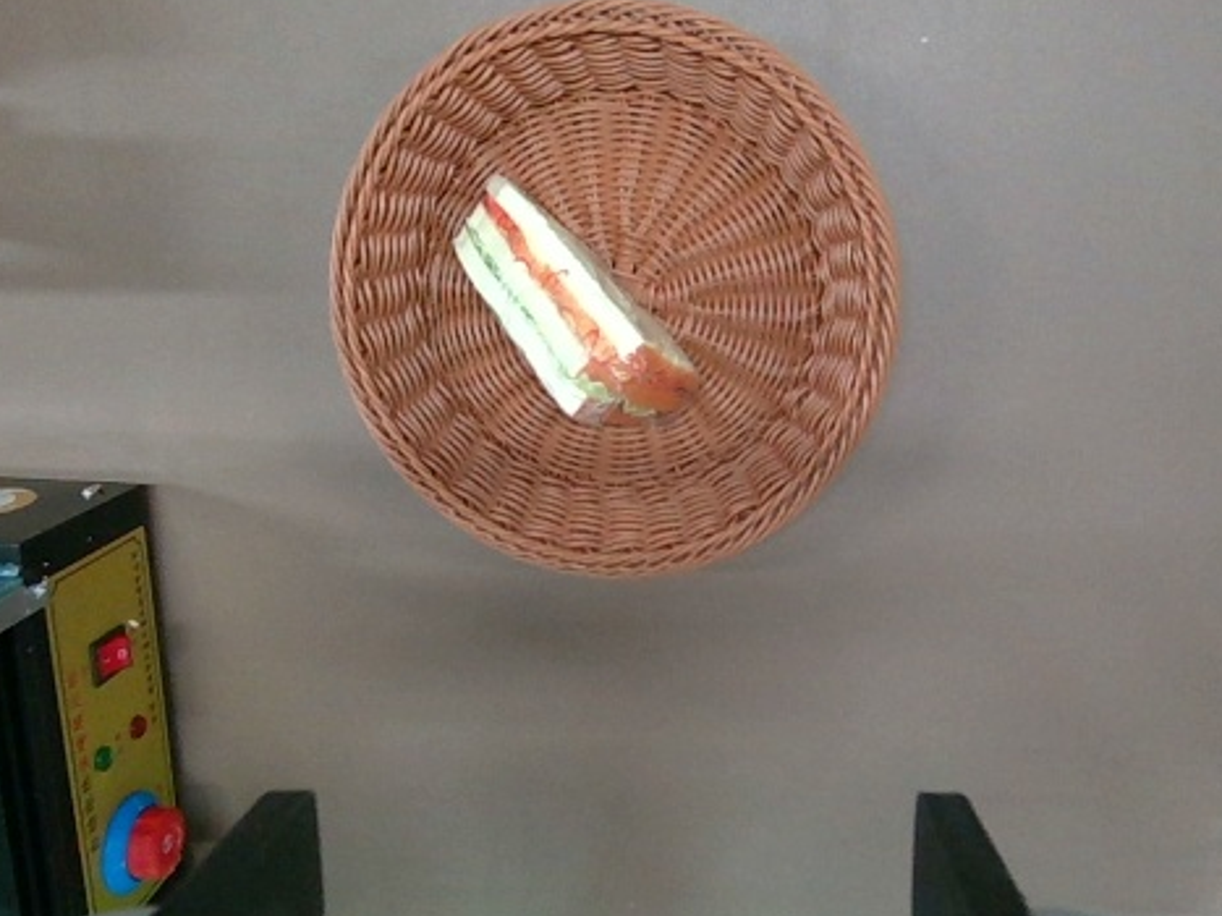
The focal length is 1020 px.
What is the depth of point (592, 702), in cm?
63.9
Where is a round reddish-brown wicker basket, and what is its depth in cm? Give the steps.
Position in the image: (747, 448)
Edges: (333, 287), (896, 287)
Span in pixels = 896 − 333 = 563 px
True span ≈ 28.7 cm
Distance = focal length × true span / span in pixels = 1020 × 28.7 / 563 = 52.0 cm
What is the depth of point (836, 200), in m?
0.519
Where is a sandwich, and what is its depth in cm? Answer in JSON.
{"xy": [571, 328], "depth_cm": 46.7}
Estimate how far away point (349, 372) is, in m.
0.532
